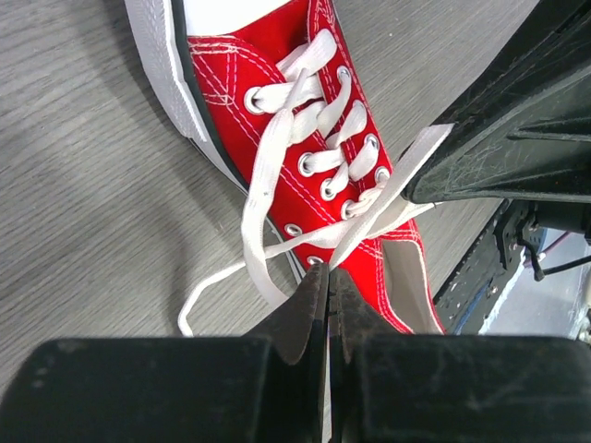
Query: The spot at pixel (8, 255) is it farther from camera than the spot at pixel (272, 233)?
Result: nope
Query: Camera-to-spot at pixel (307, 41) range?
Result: The z-distance from the camera to the spot at pixel (307, 41) is 16.5 centimetres.
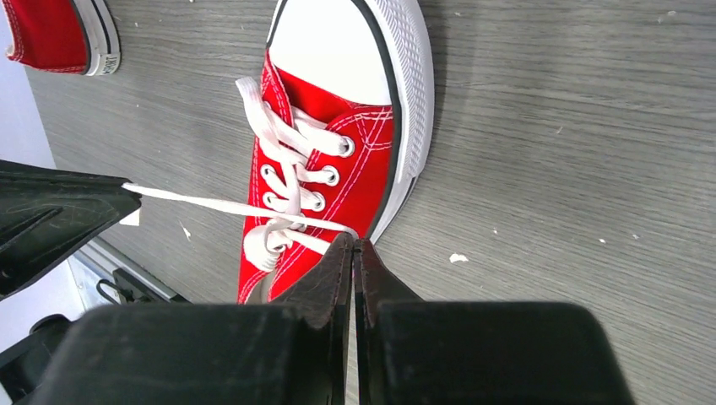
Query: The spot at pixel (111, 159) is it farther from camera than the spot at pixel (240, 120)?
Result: yep
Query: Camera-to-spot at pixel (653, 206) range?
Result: The z-distance from the camera to the spot at pixel (653, 206) is 14.2 centimetres.
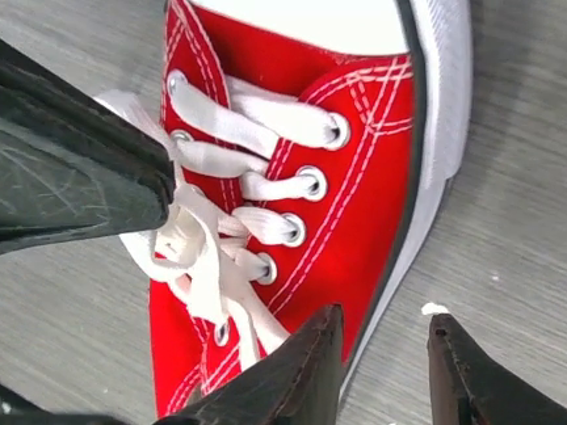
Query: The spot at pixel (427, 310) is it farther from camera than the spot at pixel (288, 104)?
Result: yep
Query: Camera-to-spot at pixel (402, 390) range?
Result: The z-distance from the camera to the spot at pixel (402, 390) is 22.1 centimetres.
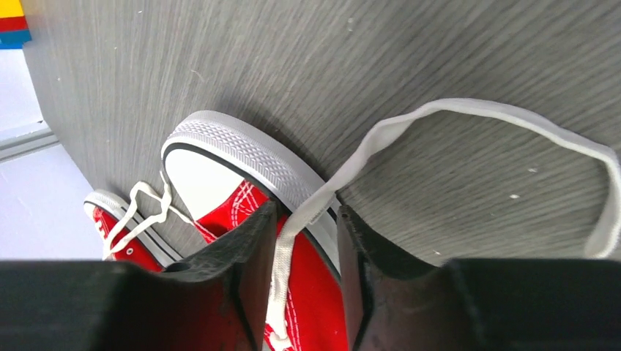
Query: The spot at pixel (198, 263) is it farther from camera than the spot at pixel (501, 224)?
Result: nope
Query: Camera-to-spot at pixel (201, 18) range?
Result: The z-distance from the camera to the spot at pixel (201, 18) is 17.4 centimetres.
